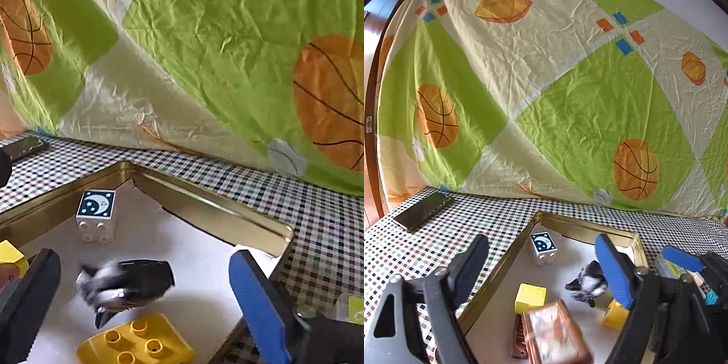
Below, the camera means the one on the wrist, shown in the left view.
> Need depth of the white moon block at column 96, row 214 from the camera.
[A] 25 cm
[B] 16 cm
A
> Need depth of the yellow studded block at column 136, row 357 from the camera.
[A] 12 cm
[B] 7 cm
A
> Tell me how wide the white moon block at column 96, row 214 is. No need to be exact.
4 cm.
